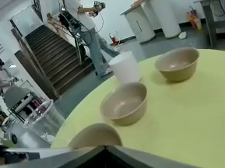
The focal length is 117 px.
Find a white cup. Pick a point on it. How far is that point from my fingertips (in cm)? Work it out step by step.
Where the fingertips would meet: at (99, 144), depth ≈ 10.7 cm
White cup: at (125, 67), depth ≈ 33.9 cm
Forward = object depth − fingertip depth = 33.9 − 10.7 = 23.2 cm
Right of the fingertips ≈ 5.9 cm
Down from the fingertips ≈ -11.5 cm
Distance = √(forward² + right² + down²) = √(23.2² + 5.9² + (-11.5)²) = 26.6 cm
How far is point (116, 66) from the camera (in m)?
0.343
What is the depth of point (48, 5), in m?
3.150
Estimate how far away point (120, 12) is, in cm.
275.1
